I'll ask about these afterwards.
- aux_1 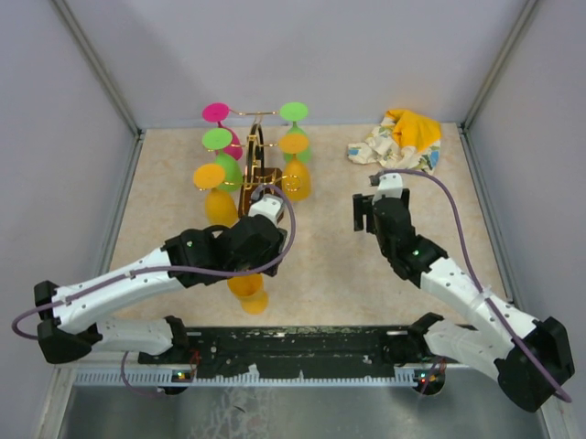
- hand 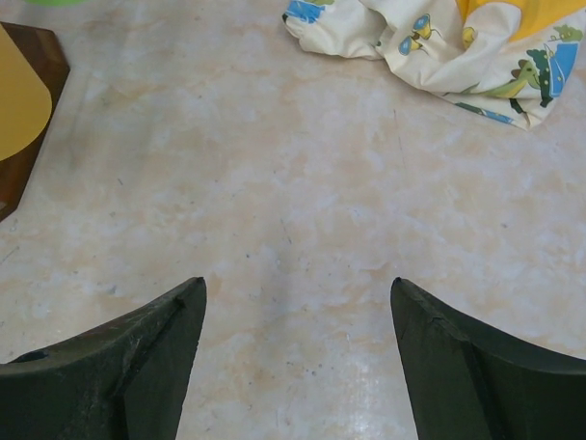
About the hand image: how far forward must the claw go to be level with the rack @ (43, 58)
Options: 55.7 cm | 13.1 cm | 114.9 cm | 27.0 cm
27.0 cm
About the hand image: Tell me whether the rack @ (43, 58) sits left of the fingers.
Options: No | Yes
Yes
